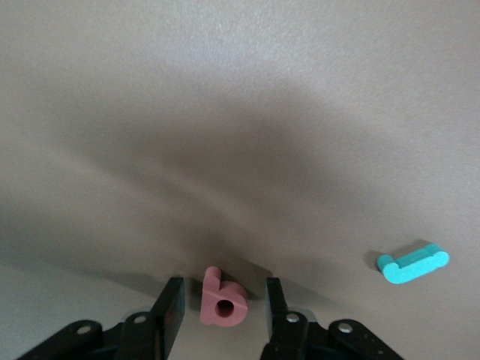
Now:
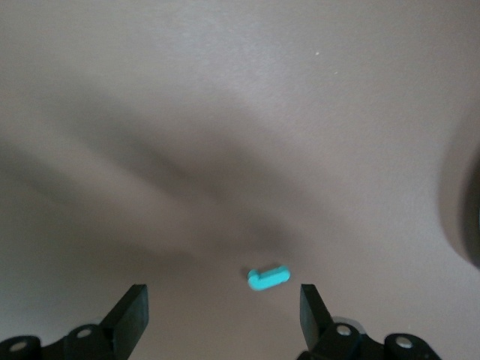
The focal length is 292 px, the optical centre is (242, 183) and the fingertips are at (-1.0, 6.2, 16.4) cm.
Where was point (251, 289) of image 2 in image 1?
[390, 282]
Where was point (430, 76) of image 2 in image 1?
out of view
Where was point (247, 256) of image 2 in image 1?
[370, 233]
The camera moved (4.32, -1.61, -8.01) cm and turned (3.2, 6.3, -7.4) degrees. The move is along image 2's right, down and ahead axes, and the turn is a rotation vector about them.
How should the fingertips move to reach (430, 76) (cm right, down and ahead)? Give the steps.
Match in image 1: out of view, so can't triangulate
Depth by eye ~ 20.4 cm
Right of the camera ~ 13.4 cm
Down from the camera ~ -7.6 cm
From the fingertips = (right, down, depth) - fingertips = (13.4, -7.6, 20.4) - (-1.0, 6.2, 16.4) = (14.4, -13.8, 4.0) cm
Would the fingertips close on that exact spot? no
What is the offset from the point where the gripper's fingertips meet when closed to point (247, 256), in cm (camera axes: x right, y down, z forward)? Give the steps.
Match in image 1: (370, 233)
Lens distortion: small
Corrected for the turn = (370, 233) rotated by (-3.2, -6.3, 7.4) degrees = (327, 261)
Disparity in x = 327 - 247 = 80 px
Pixels from centre = 327 - 242 = 85 px
Depth = (focal length * move right - pixels from centre * move ahead) / disparity = (292 * 4.32 - 85 * (-8.01)) / 80 = (1261.44 - (-680.85)) / 80 = 1942.29 / 80 = 24.3 cm
Right of the camera = (x - centre x) * depth / focal length = (247 - 242) * 24.3 / 292 = 0.4 cm
Down from the camera = (y - centre y) * depth / focal length = (256 - 183) * 24.3 / 292 = 6.1 cm
From the fingertips = (right, down, depth) - fingertips = (0.4, 6.1, 24.3) - (-1.0, 6.2, 16.4) = (1.4, -0.1, 7.9) cm
Would the fingertips close on that exact spot? no
